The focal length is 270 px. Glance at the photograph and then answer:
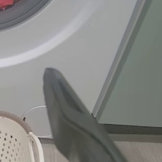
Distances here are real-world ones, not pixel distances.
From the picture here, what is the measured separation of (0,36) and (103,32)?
0.209 m

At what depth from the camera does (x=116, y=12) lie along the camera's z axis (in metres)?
0.558

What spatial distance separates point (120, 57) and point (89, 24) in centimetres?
13.2

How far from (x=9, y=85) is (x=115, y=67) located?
0.810 ft

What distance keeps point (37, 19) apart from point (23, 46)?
0.221ft

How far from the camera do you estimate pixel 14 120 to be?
1.956 feet

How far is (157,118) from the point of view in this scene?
0.808 m

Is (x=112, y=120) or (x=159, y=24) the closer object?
(x=159, y=24)

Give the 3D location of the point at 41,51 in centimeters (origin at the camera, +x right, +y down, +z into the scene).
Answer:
(-8.1, -6.2, 57.6)

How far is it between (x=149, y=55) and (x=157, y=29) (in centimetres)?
6.5

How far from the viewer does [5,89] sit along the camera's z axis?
2.009 feet

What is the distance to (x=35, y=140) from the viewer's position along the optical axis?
547 mm

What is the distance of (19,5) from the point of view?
1.745ft

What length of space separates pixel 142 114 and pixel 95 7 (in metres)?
0.357

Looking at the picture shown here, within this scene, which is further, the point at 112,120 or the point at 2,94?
the point at 112,120

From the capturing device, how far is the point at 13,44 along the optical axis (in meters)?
0.565

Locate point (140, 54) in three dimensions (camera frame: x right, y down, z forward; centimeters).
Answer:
(12.5, -5.9, 65.7)

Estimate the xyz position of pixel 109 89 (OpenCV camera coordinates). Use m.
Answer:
(0.065, 0.019, 0.709)

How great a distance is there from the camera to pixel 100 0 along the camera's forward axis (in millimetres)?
537

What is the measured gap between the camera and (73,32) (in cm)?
56.3

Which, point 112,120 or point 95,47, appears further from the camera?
point 112,120
